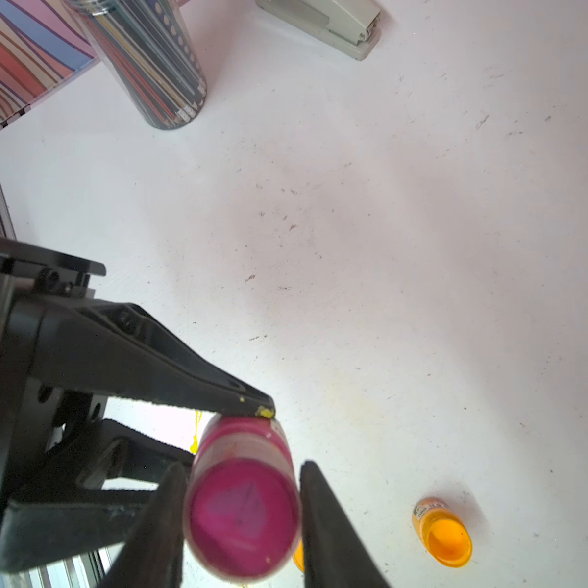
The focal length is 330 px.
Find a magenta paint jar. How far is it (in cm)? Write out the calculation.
Position in the image: (243, 501)
Edge pixels: (185, 497), (299, 502)
Size in pixels = √((299 - 185)² + (502 - 497)²) = 114 px
Actual size ≈ 2.9 cm
Depth = focal length · actual size / size in pixels = 330 · 2.9 / 114 = 8.4 cm
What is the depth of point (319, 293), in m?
0.32
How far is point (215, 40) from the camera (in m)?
0.39
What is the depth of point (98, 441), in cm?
13.5
